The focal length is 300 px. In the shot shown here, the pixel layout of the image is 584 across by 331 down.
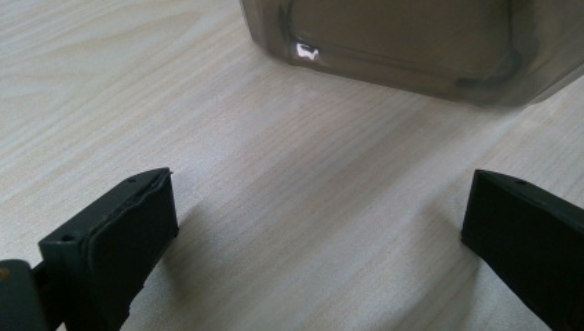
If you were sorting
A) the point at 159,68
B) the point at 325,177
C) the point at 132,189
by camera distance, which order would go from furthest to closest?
the point at 159,68
the point at 325,177
the point at 132,189

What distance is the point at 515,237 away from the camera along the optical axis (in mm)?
71

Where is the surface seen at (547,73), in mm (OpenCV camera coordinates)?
(111, -40, 129)

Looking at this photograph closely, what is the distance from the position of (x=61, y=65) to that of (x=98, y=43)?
0.018m

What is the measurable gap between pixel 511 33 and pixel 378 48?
0.215ft

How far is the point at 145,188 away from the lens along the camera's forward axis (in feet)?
0.248

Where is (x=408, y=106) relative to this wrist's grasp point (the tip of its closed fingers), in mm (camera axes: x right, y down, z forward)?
(38, -32, 9)

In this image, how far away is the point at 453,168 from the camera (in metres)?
0.110

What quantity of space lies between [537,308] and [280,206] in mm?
73

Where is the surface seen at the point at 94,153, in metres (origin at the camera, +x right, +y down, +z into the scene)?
(-0.075, -0.005, 0.112)

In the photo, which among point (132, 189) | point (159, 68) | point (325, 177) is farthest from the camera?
point (159, 68)

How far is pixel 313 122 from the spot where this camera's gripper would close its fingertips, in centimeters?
2.5

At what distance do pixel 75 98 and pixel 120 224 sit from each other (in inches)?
3.48

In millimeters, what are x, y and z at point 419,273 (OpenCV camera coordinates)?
(40, 34, 95)

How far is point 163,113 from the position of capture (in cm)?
12.0

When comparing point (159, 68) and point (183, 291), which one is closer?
point (183, 291)

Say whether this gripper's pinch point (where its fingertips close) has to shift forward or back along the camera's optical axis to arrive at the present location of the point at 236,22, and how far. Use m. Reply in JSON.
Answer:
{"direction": "forward", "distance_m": 0.028}

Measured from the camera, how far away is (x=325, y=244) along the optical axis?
0.323 feet

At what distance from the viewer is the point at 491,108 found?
0.122 m

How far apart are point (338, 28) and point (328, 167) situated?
7.2cm

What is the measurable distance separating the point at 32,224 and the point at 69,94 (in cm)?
5.5

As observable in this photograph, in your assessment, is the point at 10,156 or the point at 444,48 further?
the point at 444,48

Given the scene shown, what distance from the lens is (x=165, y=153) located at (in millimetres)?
112

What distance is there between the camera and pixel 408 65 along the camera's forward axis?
13.1 cm

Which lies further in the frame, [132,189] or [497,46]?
[497,46]

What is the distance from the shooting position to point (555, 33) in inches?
5.51

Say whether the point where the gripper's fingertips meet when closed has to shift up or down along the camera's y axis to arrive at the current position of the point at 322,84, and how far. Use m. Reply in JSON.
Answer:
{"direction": "up", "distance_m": 0.042}
